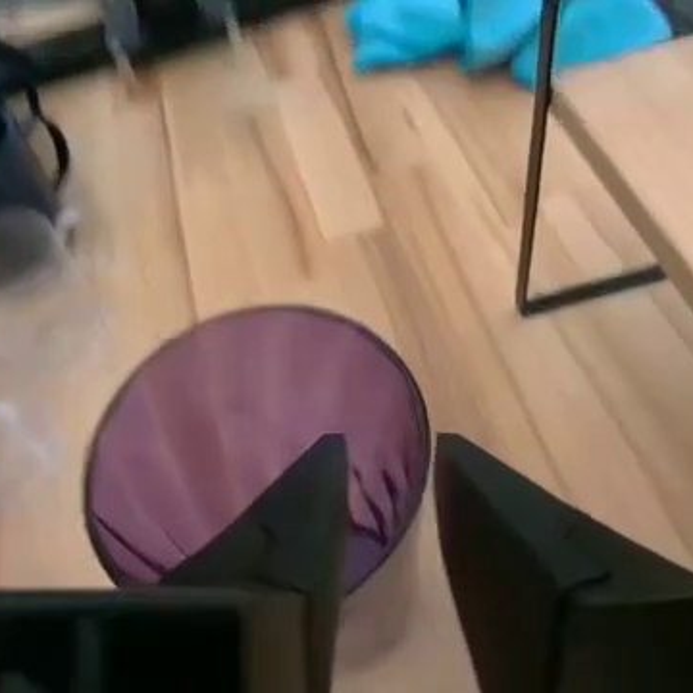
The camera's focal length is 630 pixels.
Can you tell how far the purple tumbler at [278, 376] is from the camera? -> About 192 mm from the camera.
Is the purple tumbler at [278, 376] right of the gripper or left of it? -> That's left.
